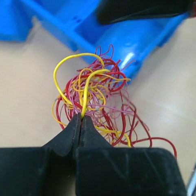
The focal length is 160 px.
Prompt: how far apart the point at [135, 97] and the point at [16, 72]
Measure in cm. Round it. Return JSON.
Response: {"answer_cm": 31}

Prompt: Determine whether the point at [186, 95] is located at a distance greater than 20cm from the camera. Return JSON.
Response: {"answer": true}

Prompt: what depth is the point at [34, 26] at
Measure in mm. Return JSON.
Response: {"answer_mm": 443}

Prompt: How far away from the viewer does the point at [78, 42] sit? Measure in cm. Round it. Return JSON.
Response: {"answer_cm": 30}

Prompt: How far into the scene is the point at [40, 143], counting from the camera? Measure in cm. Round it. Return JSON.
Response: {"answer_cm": 36}

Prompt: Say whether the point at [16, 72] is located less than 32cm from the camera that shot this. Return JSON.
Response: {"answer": false}

